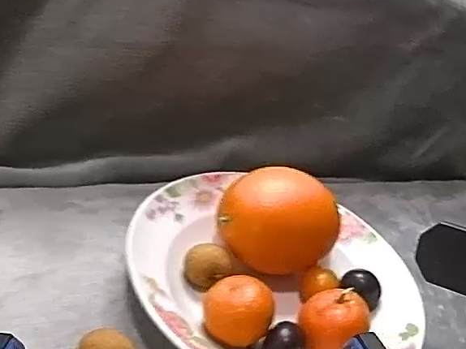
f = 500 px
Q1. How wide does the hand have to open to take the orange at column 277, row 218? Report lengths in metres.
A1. It measures about 0.072 metres.

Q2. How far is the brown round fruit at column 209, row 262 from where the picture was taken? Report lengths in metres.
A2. Depth: 0.277 metres.

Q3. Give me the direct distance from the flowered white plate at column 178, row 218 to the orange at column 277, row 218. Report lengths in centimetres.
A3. Straight line: 6.5 centimetres.

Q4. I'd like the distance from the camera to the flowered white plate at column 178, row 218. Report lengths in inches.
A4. The depth is 12.1 inches.

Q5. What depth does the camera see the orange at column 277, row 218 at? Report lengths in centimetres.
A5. I'd say 27.3 centimetres.

